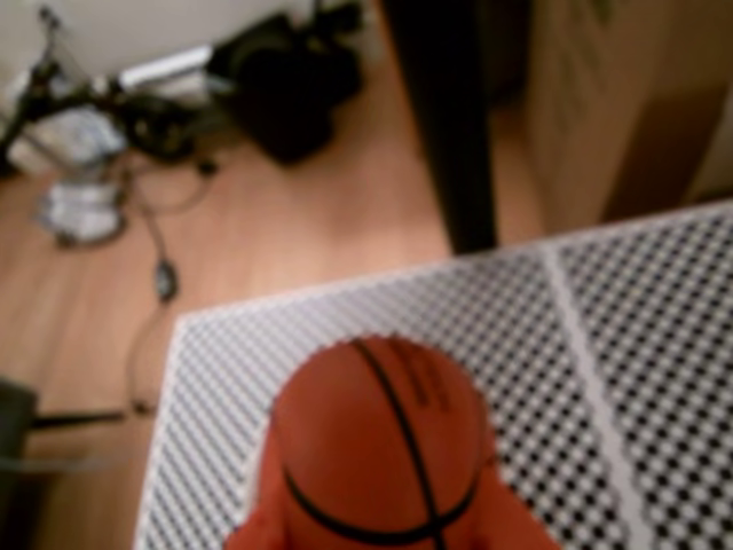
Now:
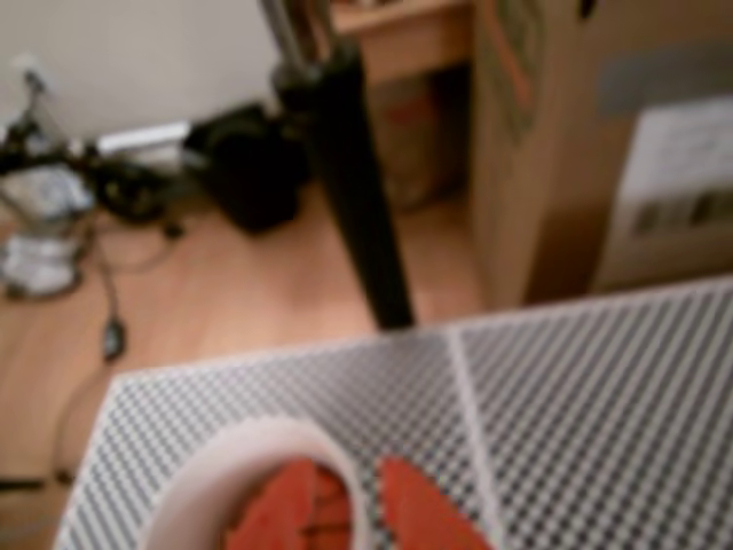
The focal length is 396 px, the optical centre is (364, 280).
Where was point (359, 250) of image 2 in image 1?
[441, 155]
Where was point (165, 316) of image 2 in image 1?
[211, 255]
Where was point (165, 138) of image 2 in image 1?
[187, 64]
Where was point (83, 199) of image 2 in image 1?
[114, 141]
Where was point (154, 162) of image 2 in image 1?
[178, 93]
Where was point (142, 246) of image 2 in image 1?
[179, 186]
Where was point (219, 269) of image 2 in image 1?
[258, 205]
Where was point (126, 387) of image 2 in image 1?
[191, 327]
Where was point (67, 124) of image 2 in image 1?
[87, 61]
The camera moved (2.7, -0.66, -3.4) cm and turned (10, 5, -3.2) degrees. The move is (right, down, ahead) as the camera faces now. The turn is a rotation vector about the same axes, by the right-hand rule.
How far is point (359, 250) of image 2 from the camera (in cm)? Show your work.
Match in image 1: (441, 155)
Lens distortion: small
Without the rotation = (441, 155) rotated by (-10, -5, 3.2) degrees = (408, 232)
Disparity in x = 408 - 359 = 49 px
Pixels from centre = 408 - 364 = 44 px
Depth = (focal length * move right - pixels from centre * move ahead) / disparity = (396 * 2.7 - 44 * (-3.4)) / 49 = (1069.2 - (-149.6)) / 49 = 1218.8 / 49 = 24.9 cm
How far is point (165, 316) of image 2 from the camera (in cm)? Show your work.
Match in image 1: (211, 255)
Lens distortion: small
Without the rotation = (211, 255) rotated by (-10, -5, 3.2) degrees = (169, 315)
Disparity in x = 169 - 165 = 4 px, too small to triangulate
Depth: about 106.0 cm
